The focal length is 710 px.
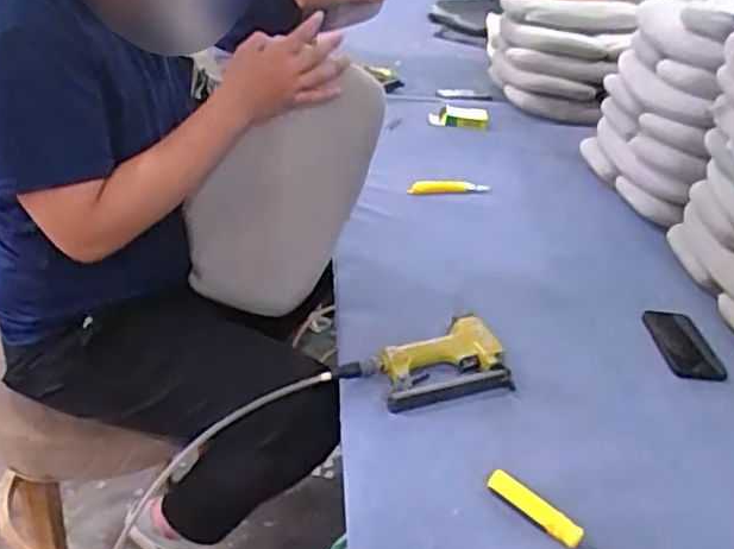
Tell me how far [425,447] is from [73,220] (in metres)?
0.547

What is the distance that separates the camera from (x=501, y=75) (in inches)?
84.34

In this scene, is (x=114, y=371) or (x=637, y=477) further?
(x=114, y=371)

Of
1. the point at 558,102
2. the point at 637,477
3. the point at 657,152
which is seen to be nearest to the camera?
the point at 637,477

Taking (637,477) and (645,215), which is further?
(645,215)

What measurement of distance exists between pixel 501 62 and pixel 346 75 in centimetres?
124.3

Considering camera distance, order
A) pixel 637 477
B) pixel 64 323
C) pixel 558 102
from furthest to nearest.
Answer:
pixel 558 102, pixel 64 323, pixel 637 477

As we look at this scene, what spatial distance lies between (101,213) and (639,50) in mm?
1074

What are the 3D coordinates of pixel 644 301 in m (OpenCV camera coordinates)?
(0.470, 0.045, 1.208)

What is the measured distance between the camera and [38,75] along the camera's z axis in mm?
906

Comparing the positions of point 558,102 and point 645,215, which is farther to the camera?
point 558,102

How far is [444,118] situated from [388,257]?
0.809 m

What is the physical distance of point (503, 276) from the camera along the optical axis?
1.268m

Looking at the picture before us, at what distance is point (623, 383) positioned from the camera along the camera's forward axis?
101.9 cm

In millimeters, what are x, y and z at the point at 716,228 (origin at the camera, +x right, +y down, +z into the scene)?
(583, -76, 1187)

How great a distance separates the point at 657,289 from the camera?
1.237 metres

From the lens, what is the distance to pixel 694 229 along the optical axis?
49.77 inches

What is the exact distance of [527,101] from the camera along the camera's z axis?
2121 millimetres

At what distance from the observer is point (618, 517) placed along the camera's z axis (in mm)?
794

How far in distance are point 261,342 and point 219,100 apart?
15.15 inches

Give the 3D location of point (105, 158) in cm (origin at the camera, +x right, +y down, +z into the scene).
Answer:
(-35.5, -15.8, 96.2)

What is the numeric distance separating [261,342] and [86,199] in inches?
13.70

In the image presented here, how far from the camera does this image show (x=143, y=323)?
1048mm
